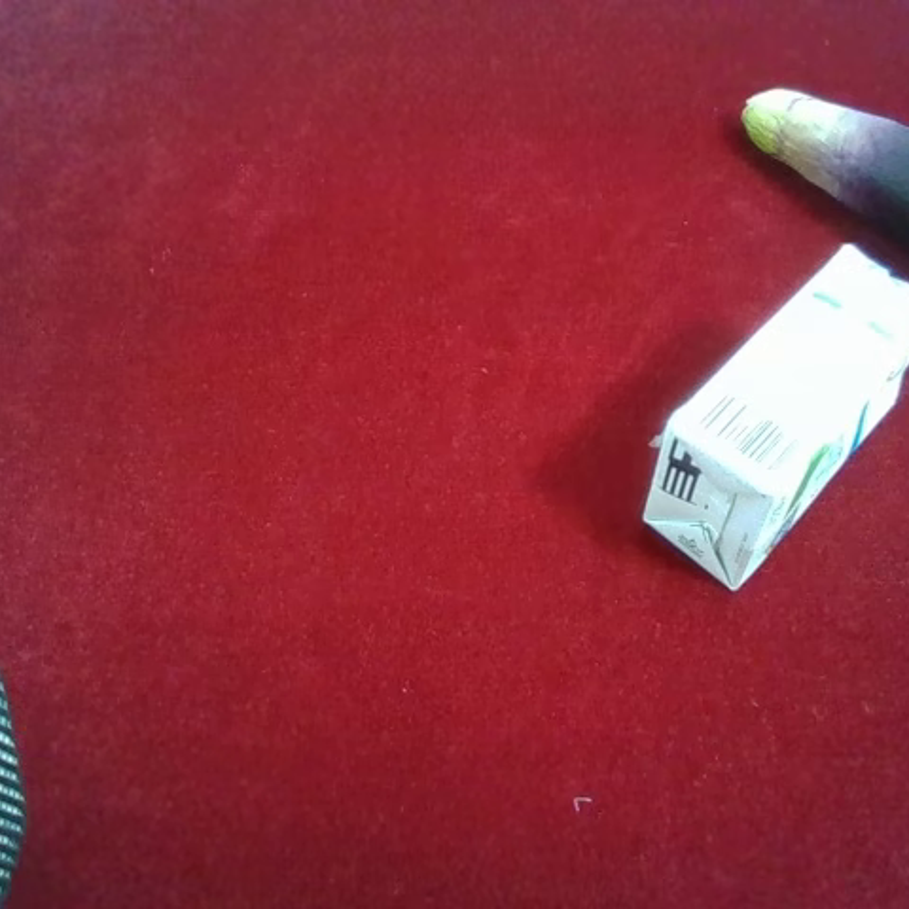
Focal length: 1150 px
> I need the approach-axis distance from the fingertips to the carton near (790, 442). In mm, please.
229 millimetres
> In this wrist-cam shot, is the carton near (790, 442) right of the fingers? True or false?
true
